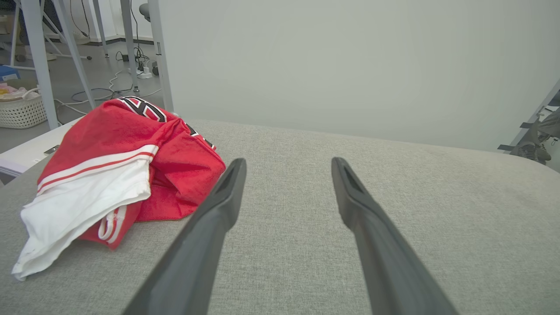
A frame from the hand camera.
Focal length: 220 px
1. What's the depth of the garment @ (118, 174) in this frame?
0.212 meters
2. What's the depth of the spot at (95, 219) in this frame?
0.178 meters
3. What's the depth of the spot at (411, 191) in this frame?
0.313 meters
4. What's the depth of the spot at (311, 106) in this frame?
0.672 meters
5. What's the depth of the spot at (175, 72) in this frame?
0.633 meters
